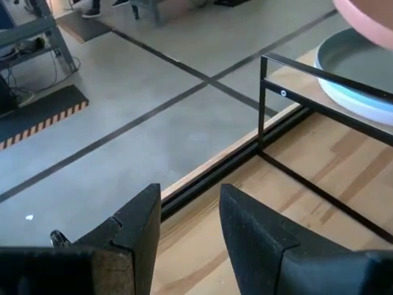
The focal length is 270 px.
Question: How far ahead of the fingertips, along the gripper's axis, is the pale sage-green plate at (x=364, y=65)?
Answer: About 23.3 cm, forward only.

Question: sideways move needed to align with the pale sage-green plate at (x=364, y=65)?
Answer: Roughly 22.2 cm right.

